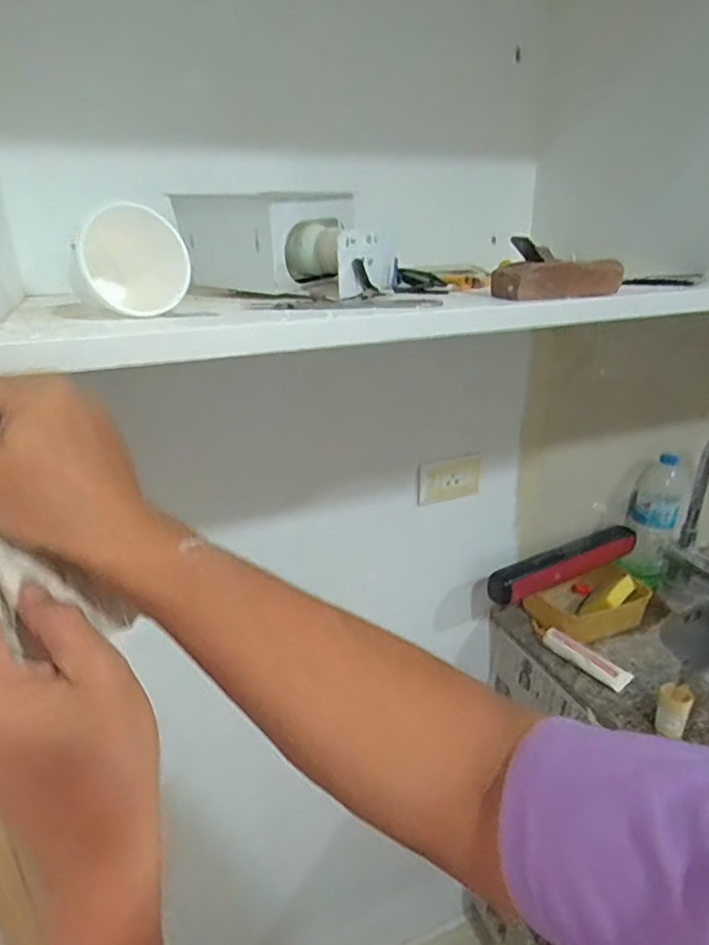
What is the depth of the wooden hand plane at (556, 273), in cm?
50.7
